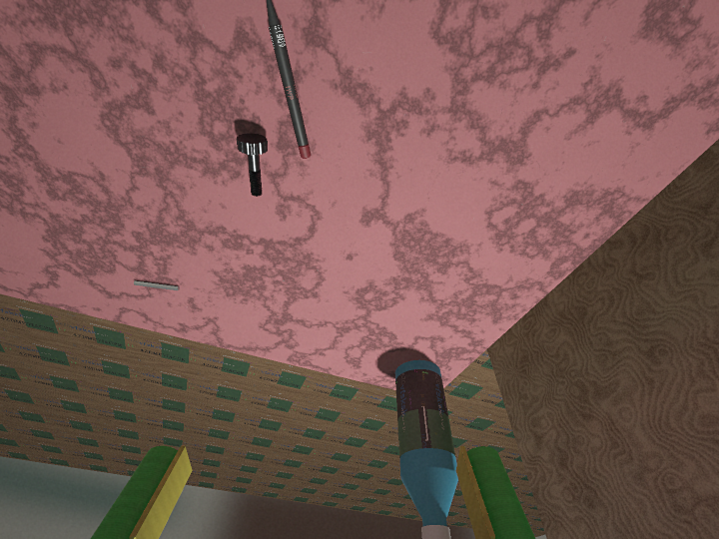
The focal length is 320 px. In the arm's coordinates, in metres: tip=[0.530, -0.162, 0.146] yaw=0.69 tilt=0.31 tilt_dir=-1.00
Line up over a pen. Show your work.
Pen: at (288, 80)
Spot straight below the gripper: (356, 158)
Error right in the picture ≈ -0.050 m
Error up in the picture ≈ 0.061 m
Picture right, in the arm's axes = (cos(yaw), sin(yaw)) = (cos(0.69), sin(0.69)) = (0.771, 0.637)
Picture up, in the arm's axes = (-sin(yaw), cos(yaw)) = (-0.637, 0.771)
Move = error right × picture right + error up × picture up = -0.050 × (0.771, 0.637) + 0.061 × (-0.637, 0.771) = (-0.077, 0.015) m
Target = tip + move = (0.530, -0.162) + (-0.077, 0.015) = (0.453, -0.147) m
Length of the move = √((-0.077)² + 0.015²) = 0.078 m
Lined up already (within 0.02 m)? 0.078 ≥ 0.02, so no
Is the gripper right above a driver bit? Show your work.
Driver bit: at (156, 285)
Spot straight below the gripper: (356, 158)
Error right in the picture ≈ -0.238 m
Error up in the picture ≈ -0.158 m
Picture right, in the arm's axes = (cos(yaw), sin(yaw)) = (cos(0.69), sin(0.69)) = (0.771, 0.637)
Picture up, in the arm's axes = (-sin(yaw), cos(yaw)) = (-0.637, 0.771)
Move = error right × picture right + error up × picture up = -0.238 × (0.771, 0.637) + (-0.158) × (-0.637, 0.771) = (-0.083, -0.273) m
Target = tip + move = (0.530, -0.162) + (-0.083, -0.273) = (0.447, -0.435) m
Length of the move = √((-0.083)² + (-0.273)²) = 0.285 m
Lined up (within 0.02 m)? 0.285 ≥ 0.02, so no
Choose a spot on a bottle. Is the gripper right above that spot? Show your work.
Bottle: at (425, 444)
Spot straight below the gripper: (356, 158)
Error right in the picture ≈ 0.089 m
Error up in the picture ≈ -0.296 m
Picture right, in the arm's axes = (cos(yaw), sin(yaw)) = (cos(0.69), sin(0.69)) = (0.771, 0.637)
Picture up, in the arm's axes = (-sin(yaw), cos(yaw)) = (-0.637, 0.771)
Move = error right × picture right + error up × picture up = 0.089 × (0.771, 0.637) + (-0.296) × (-0.637, 0.771) = (0.257, -0.172) m
Target = tip + move = (0.530, -0.162) + (0.257, -0.172) = (0.787, -0.334) m
Length of the move = √(0.257² + (-0.172)²) = 0.309 m
Lined up (within 0.02 m)? 0.309 ≥ 0.02, so no
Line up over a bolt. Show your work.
Bolt: at (253, 149)
Spot straight below the gripper: (356, 158)
Error right in the picture ≈ -0.081 m
Error up in the picture ≈ 0.015 m
Picture right, in the arm's axes = (cos(yaw), sin(yaw)) = (cos(0.69), sin(0.69)) = (0.771, 0.637)
Picture up, in the arm's axes = (-sin(yaw), cos(yaw)) = (-0.637, 0.771)
Move = error right × picture right + error up × picture up = -0.081 × (0.771, 0.637) + 0.015 × (-0.637, 0.771) = (-0.072, -0.040) m
Target = tip + move = (0.530, -0.162) + (-0.072, -0.040) = (0.458, -0.202) m
Length of the move = √((-0.072)² + (-0.040)²) = 0.082 m
Lined up already (within 0.02 m)? 0.082 ≥ 0.02, so no
